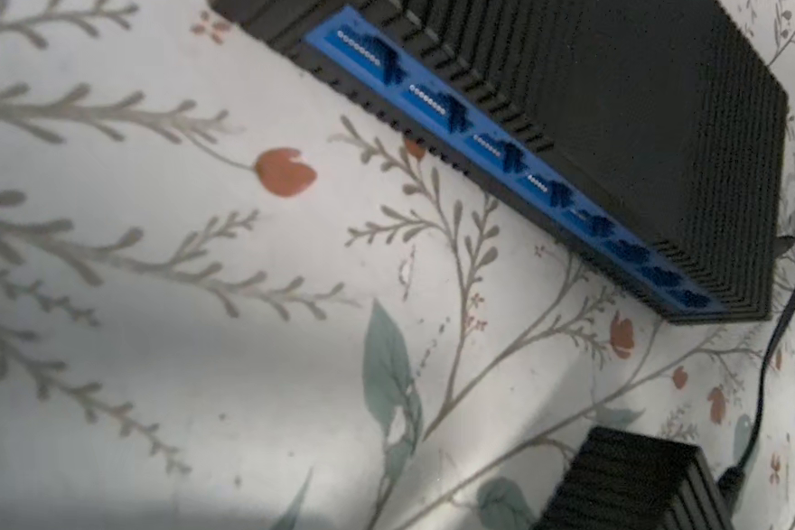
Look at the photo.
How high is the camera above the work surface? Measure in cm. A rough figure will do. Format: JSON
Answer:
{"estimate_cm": 9}
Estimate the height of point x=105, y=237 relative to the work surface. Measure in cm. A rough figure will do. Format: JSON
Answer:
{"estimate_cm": 0}
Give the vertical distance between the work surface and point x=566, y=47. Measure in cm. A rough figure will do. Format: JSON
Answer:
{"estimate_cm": 3}
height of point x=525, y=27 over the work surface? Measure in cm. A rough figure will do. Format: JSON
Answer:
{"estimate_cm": 3}
